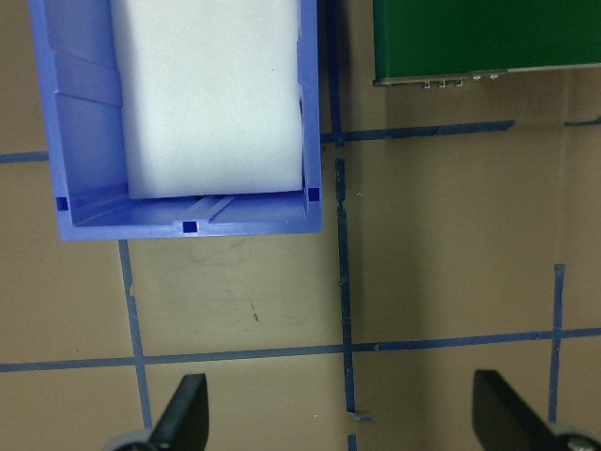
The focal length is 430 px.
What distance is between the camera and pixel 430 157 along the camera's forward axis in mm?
443

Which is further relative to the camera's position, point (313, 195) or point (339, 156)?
point (339, 156)

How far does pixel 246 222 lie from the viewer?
336 millimetres

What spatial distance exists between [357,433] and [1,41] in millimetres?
565

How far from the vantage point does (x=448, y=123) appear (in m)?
0.435

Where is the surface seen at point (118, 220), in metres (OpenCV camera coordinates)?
(-0.152, -0.005, 0.355)

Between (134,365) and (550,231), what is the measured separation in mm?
481

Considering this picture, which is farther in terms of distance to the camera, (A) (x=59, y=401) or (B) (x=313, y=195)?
(A) (x=59, y=401)

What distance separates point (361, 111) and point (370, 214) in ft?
0.347

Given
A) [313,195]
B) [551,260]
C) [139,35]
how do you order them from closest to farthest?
[313,195]
[139,35]
[551,260]

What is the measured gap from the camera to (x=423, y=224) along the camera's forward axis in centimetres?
45.8

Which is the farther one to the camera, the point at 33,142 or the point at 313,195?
the point at 33,142

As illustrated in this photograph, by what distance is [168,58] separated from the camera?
41.2 centimetres

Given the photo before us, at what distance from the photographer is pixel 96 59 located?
37.8 cm

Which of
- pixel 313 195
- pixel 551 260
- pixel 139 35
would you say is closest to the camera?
pixel 313 195

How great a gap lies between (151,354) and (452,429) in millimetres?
359

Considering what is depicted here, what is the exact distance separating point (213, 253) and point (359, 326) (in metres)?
0.180

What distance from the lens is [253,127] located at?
0.423 meters

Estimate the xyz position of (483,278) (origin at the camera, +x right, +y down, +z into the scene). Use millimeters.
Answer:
(193, 57, 470)

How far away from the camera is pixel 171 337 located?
0.489 meters

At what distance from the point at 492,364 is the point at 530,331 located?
55 millimetres

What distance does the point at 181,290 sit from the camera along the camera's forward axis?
47.7cm

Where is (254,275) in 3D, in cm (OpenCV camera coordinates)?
(-5.5, 5.4, 47.2)
